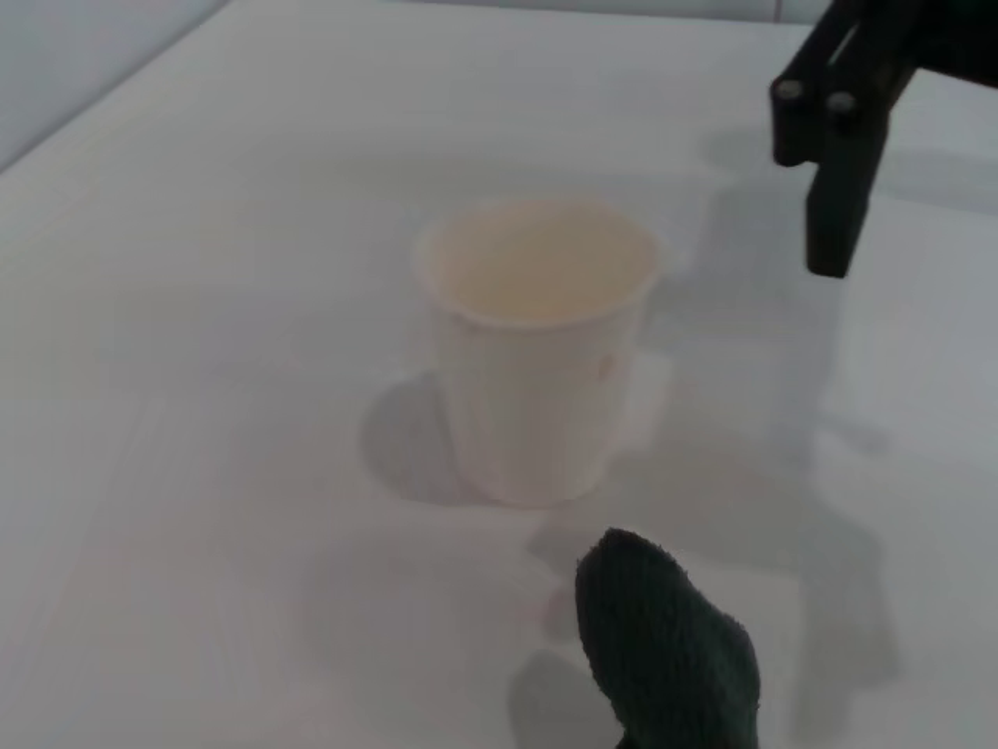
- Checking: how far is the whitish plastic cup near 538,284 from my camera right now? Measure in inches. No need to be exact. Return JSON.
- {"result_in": 12}
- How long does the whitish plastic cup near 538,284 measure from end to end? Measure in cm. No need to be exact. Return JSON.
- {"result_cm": 10}
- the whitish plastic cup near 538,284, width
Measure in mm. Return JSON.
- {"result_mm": 55}
